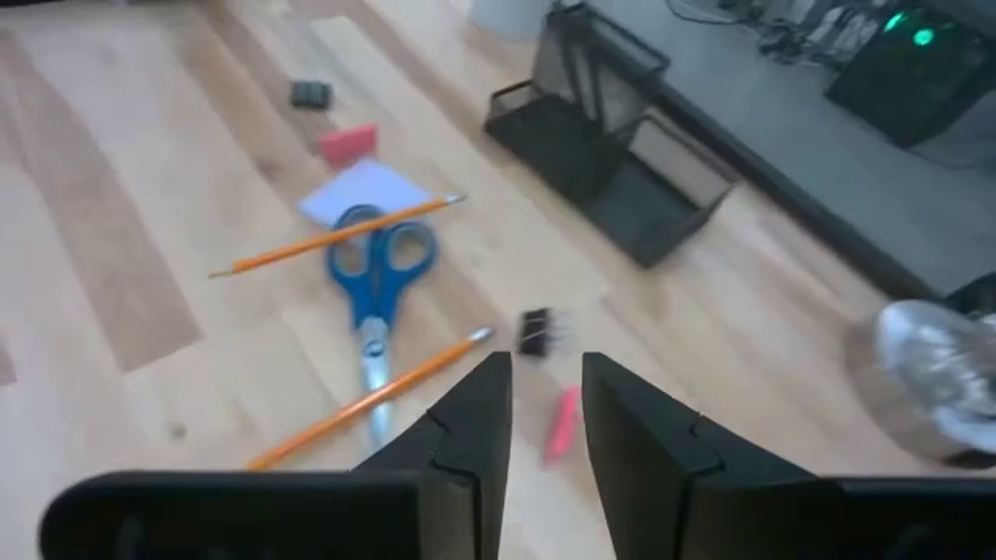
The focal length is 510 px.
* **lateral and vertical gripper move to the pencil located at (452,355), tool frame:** left: 4.2 centimeters, then down: 10.6 centimeters
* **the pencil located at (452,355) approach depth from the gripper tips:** 19.8 centimeters
